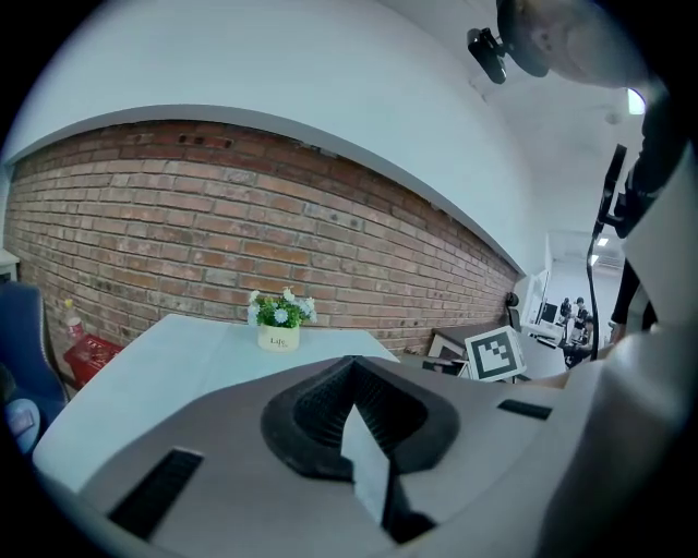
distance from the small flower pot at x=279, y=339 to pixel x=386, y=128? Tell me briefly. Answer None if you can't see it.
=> Around 78.3 centimetres, point to point.
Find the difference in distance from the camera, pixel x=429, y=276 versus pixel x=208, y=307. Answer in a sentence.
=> It's 37.5 centimetres deeper.
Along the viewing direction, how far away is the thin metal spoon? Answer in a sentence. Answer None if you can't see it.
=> None
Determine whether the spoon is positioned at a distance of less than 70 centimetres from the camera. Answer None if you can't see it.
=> None
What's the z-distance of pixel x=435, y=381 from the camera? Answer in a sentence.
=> It's 7.0 centimetres away.
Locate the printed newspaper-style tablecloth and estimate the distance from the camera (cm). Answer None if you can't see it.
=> None
